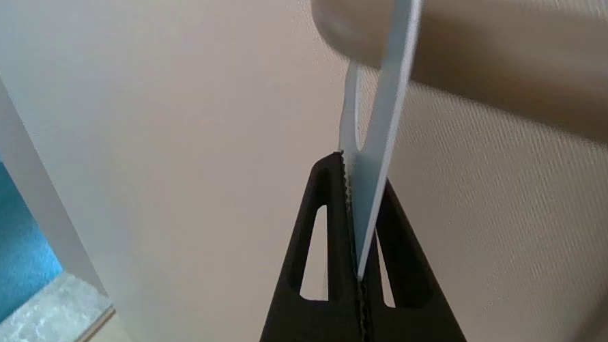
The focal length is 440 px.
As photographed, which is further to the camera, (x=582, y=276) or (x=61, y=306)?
(x=61, y=306)

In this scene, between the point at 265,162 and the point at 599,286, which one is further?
the point at 265,162

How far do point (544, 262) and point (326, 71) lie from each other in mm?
122

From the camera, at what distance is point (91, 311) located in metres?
1.184

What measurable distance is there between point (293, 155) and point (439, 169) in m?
0.094

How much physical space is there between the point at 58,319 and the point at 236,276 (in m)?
1.024

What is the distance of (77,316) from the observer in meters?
1.175

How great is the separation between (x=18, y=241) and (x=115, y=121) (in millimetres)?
1272

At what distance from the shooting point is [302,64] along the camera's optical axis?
212 mm

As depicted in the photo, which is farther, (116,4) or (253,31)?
(116,4)

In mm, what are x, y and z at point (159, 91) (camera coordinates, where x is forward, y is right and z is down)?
(331, -108, -59)

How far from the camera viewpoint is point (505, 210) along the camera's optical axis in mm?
172

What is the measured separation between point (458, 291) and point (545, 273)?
0.048m

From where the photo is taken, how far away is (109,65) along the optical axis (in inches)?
14.63

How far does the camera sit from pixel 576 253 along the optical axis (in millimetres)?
159

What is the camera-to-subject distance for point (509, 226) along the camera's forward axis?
0.175 metres

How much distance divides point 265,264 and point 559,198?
23.8 cm

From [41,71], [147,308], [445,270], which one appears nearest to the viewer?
[445,270]

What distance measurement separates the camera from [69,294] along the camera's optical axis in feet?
4.047

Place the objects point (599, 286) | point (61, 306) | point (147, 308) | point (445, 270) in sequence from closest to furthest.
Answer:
point (599, 286), point (445, 270), point (147, 308), point (61, 306)

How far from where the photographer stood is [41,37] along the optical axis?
1.490ft

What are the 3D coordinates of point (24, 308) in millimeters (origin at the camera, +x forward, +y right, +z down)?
(1198, -782, 386)

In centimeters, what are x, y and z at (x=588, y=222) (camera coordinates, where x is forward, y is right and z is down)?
(15.1, 9.9, 1.8)
